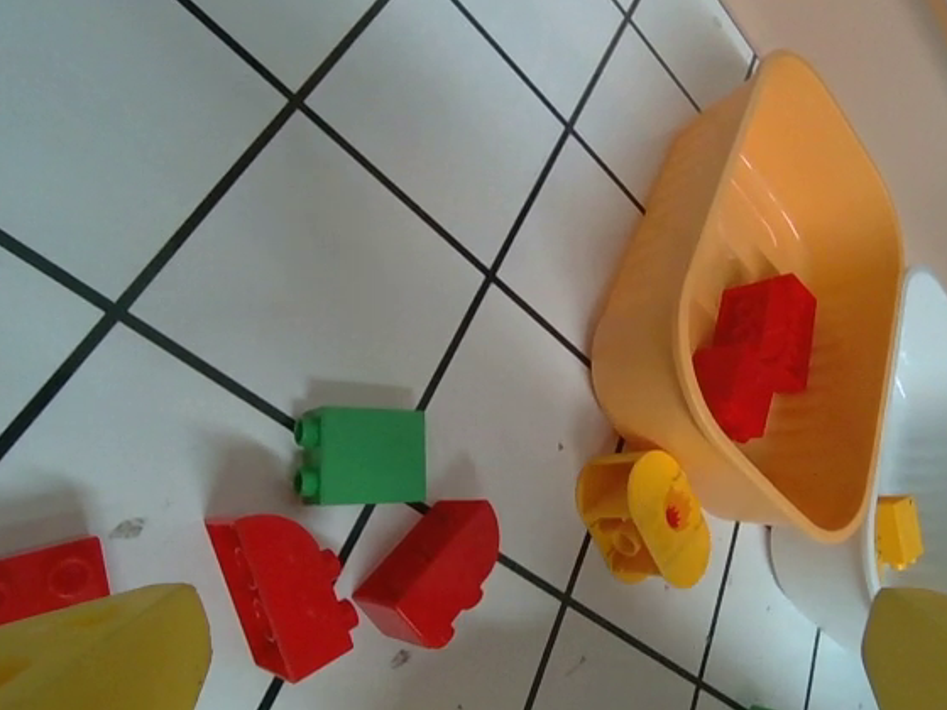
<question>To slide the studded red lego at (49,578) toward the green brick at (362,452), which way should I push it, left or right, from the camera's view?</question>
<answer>Right.</answer>
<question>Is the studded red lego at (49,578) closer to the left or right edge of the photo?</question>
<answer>Left.</answer>
